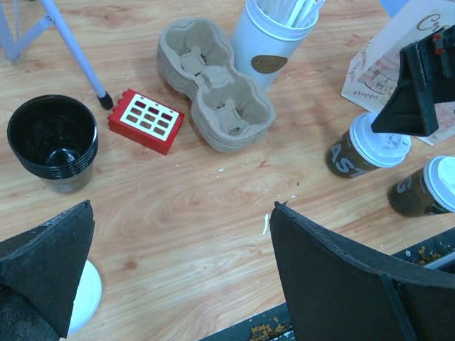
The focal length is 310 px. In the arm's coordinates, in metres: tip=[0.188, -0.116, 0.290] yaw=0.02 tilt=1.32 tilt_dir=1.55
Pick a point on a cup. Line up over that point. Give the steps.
Cup: pixel (52, 127)
Spot straight below the gripper: (140, 274)
Error right in the image ≈ -0.123 m
Error up in the image ≈ 0.155 m
Image right, in the arm's axes = (cos(yaw), sin(yaw)) = (cos(0.02), sin(0.02)) = (1.000, 0.020)
Image up, in the arm's axes = (-sin(yaw), cos(yaw)) = (-0.020, 1.000)
Move = error right × image right + error up × image up = -0.123 × (1.000, 0.020) + 0.155 × (-0.020, 1.000) = (-0.126, 0.153) m
New position = tip + move = (0.188, -0.116) + (-0.126, 0.153) = (0.062, 0.037) m
Length of the move = √((-0.126)² + 0.153²) = 0.198 m
Already lined up (within 0.02 m)? 0.198 ≥ 0.02, so no
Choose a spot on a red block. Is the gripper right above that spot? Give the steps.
Red block: pixel (142, 120)
Spot straight below the gripper: (140, 274)
Error right in the image ≈ -0.015 m
Error up in the image ≈ 0.212 m
Image right, in the arm's axes = (cos(yaw), sin(yaw)) = (cos(0.02), sin(0.02)) = (1.000, 0.020)
Image up, in the arm's axes = (-sin(yaw), cos(yaw)) = (-0.020, 1.000)
Move = error right × image right + error up × image up = -0.015 × (1.000, 0.020) + 0.212 × (-0.020, 1.000) = (-0.019, 0.212) m
New position = tip + move = (0.188, -0.116) + (-0.019, 0.212) = (0.169, 0.096) m
Length of the move = √((-0.019)² + 0.212²) = 0.213 m
Lined up (within 0.02 m)? 0.213 ≥ 0.02, so no
